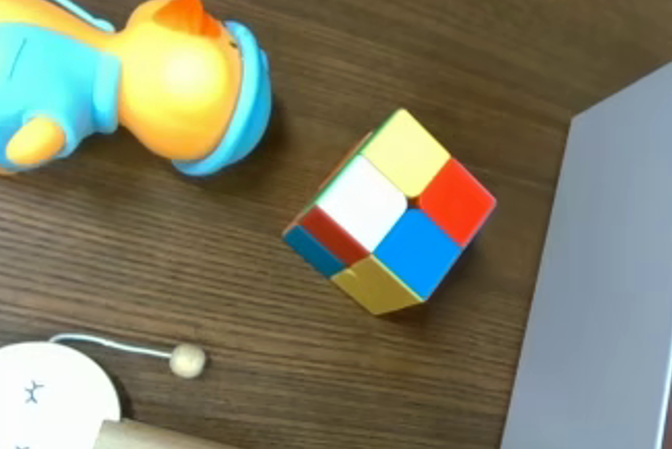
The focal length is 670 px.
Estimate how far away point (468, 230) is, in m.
0.241
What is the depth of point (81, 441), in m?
0.213
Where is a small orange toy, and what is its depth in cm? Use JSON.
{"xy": [25, 79], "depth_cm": 18.6}
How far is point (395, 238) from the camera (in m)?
0.228
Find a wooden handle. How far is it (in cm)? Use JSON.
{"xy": [139, 445], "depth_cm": 21.5}
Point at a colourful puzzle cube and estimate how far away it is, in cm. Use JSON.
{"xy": [383, 232], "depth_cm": 22.7}
